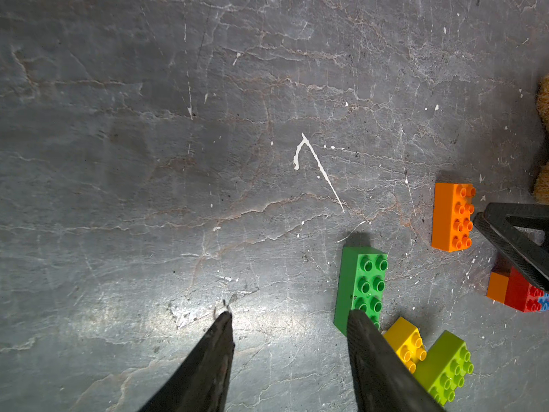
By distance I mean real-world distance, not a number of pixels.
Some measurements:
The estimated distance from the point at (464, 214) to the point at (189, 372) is 25.9 cm.
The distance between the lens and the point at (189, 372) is 7.1 cm.
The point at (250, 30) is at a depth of 14.4 cm.
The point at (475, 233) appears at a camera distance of 25.9 cm.
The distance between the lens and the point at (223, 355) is 8.9 cm.
